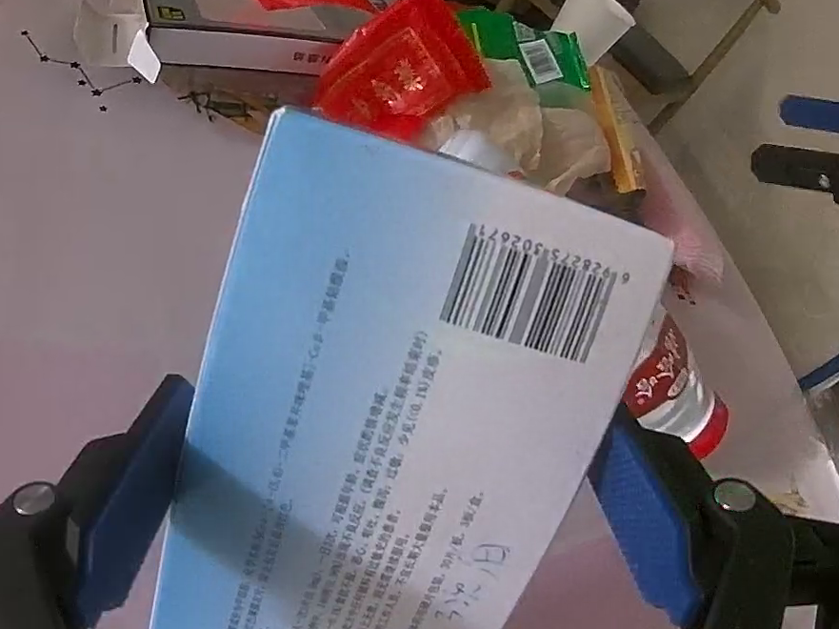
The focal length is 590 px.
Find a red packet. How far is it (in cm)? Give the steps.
Position in the image: (404, 65)
Edge pixels: (359, 27), (432, 119)
Span in pixels = √((432 − 359)² + (119 − 27)²) = 117 px
True span ≈ 5.8 cm
Distance from the camera = focal length × true span ÷ span in pixels = 590 × 5.8 ÷ 117 = 29.2 cm
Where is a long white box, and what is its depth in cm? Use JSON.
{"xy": [231, 27], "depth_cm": 26.0}
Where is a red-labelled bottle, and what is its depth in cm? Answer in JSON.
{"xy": [674, 388], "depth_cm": 22.7}
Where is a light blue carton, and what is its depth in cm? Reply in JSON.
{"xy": [411, 416], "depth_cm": 9.1}
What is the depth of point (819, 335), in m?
1.164
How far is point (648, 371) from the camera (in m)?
0.224
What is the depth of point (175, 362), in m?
0.196
